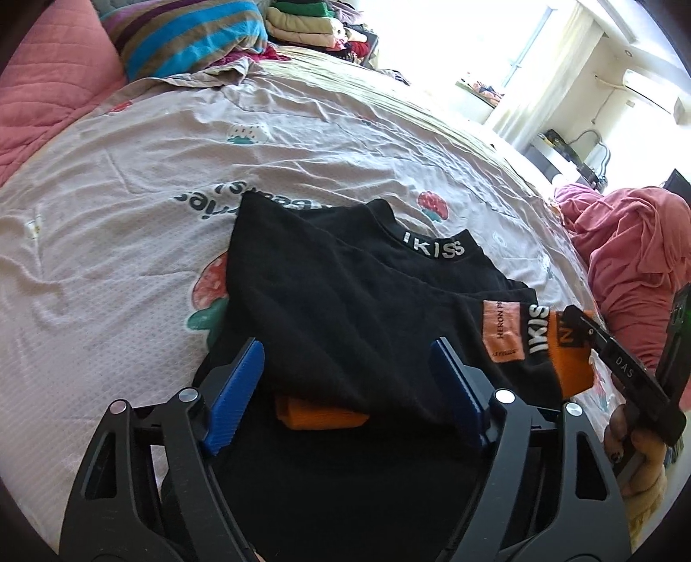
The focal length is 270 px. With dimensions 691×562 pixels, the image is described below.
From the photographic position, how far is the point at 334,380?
5.59 inches

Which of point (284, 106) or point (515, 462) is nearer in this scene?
point (515, 462)

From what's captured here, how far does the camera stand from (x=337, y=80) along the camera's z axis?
0.736 metres

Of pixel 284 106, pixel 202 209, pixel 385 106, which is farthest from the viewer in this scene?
pixel 385 106

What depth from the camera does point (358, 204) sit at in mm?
298

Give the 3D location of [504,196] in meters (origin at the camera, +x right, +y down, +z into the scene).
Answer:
(0.391, -0.196, 0.548)

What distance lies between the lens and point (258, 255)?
17.8 centimetres

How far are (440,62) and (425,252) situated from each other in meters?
2.740

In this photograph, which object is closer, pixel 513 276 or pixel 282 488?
pixel 282 488

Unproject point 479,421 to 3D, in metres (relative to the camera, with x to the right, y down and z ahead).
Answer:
(0.040, 0.043, 0.064)

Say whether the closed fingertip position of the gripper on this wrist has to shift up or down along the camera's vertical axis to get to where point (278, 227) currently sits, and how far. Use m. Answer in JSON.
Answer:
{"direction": "up", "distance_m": 0.072}

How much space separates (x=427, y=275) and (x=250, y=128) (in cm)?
30.1

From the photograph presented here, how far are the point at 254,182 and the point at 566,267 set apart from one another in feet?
2.136

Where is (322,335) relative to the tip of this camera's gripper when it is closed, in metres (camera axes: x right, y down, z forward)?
(-0.014, 0.001, 0.028)

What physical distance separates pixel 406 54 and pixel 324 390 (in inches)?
111.67

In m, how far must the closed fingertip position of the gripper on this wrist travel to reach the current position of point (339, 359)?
0.026

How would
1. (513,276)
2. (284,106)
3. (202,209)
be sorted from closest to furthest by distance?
(202,209) < (513,276) < (284,106)

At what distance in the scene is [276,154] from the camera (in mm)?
297

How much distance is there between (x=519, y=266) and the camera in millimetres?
383

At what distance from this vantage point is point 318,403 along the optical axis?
0.436 ft

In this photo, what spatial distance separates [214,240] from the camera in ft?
0.663

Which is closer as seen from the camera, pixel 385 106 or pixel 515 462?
pixel 515 462

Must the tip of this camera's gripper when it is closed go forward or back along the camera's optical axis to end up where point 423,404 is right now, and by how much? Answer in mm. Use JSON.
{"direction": "forward", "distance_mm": 20}

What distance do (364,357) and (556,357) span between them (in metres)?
0.184

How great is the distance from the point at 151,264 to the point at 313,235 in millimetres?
134

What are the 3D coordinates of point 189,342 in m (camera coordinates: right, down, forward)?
(-0.100, 0.042, 0.146)

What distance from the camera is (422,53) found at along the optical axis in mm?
1825
